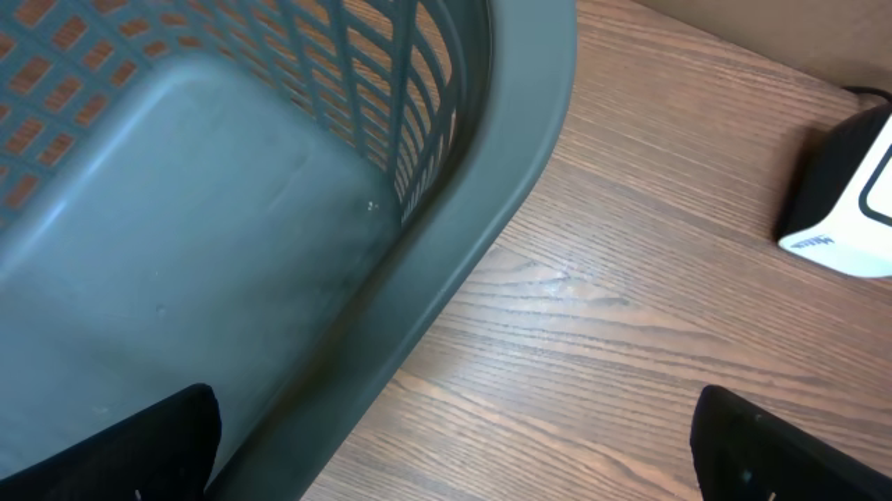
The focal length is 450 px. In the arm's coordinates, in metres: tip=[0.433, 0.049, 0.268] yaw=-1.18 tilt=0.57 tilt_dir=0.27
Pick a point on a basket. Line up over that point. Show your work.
Basket: at (311, 138)
Where the gripper would land: (420, 332)
Error right in the picture ~ -0.089 m
Error up in the picture ~ 0.149 m
Picture right, in the arm's axes = (cos(yaw), sin(yaw)) = (cos(-1.18), sin(-1.18)) = (0.381, -0.925)
Picture up, in the arm's axes = (-sin(yaw), cos(yaw)) = (0.925, 0.381)
Move = error right * picture right + error up * picture up = -0.089 * (0.381, -0.925) + 0.149 * (0.925, 0.381) = (0.104, 0.139) m
Target = tip + move = (0.433, 0.049) + (0.104, 0.139) = (0.537, 0.188) m
Length of the move = sqrt(0.104**2 + 0.139**2) = 0.174 m
Lined up to begin with (within 0.02 m)? 0.174 >= 0.02, so no
